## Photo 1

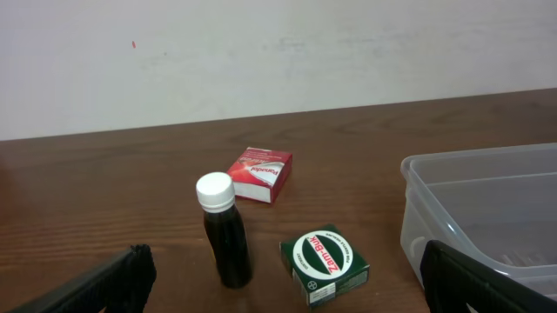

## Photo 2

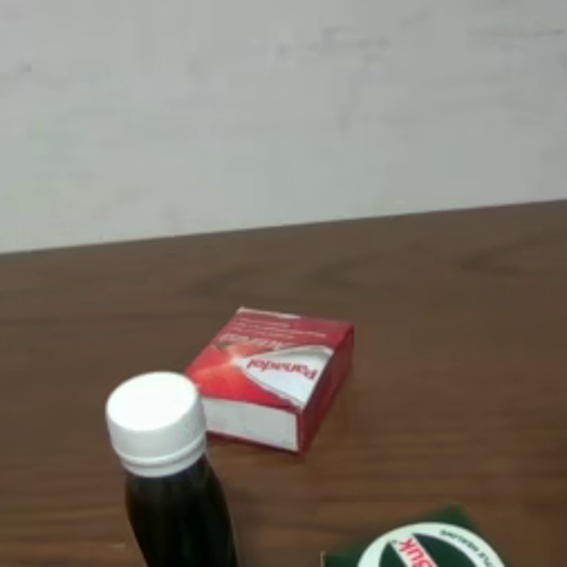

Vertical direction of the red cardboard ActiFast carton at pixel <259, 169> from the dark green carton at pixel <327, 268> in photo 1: up
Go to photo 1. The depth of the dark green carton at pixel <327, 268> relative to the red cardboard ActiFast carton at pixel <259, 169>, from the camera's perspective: closer.
